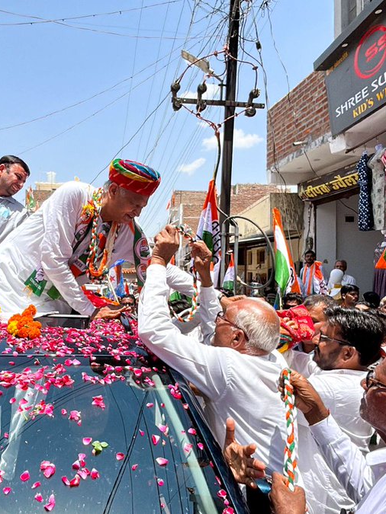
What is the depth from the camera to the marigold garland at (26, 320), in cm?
236.3
